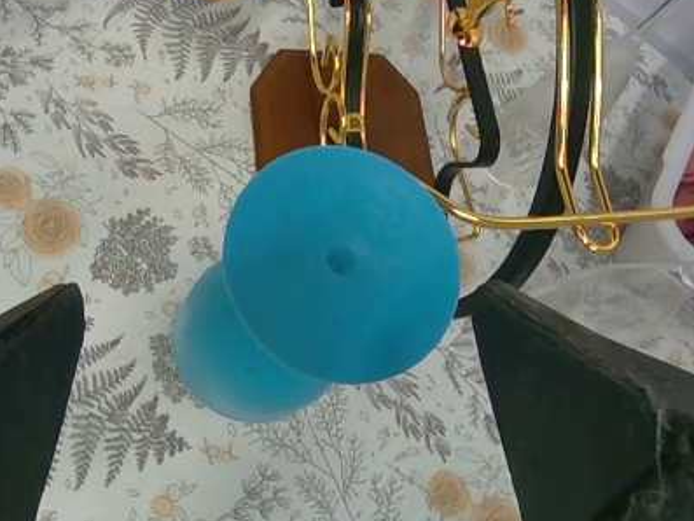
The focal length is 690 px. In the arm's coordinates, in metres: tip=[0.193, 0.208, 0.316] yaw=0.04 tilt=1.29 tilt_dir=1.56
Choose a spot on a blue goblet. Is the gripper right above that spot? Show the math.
Blue goblet: at (333, 287)
Where the gripper would land: (246, 342)
Offset right in the image: about 0.026 m
Offset up in the image: about 0.019 m
Image right, in the arm's axes = (cos(yaw), sin(yaw)) = (cos(0.04), sin(0.04)) = (0.999, 0.040)
Image up, in the arm's axes = (-sin(yaw), cos(yaw)) = (-0.040, 0.999)
Move = offset right * image right + offset up * image up = 0.026 * (0.999, 0.040) + 0.019 * (-0.040, 0.999) = (0.025, 0.020) m
New position = tip + move = (0.193, 0.208) + (0.025, 0.020) = (0.218, 0.228) m
Length of the move = sqrt(0.025^2 + 0.020^2) = 0.032 m
Lined up (within 0.02 m)? 0.032 >= 0.02, so no
